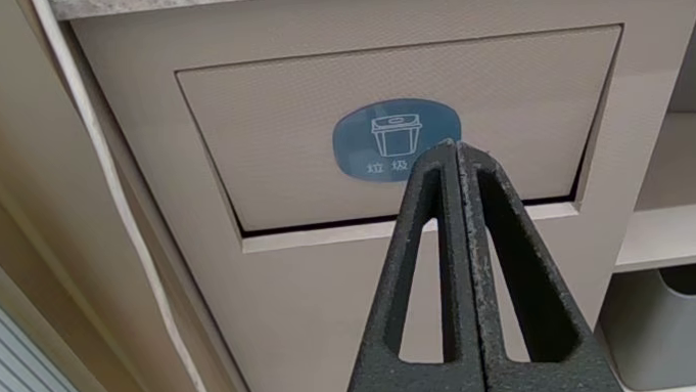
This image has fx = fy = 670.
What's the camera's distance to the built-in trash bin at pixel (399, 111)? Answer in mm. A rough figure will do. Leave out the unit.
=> 491
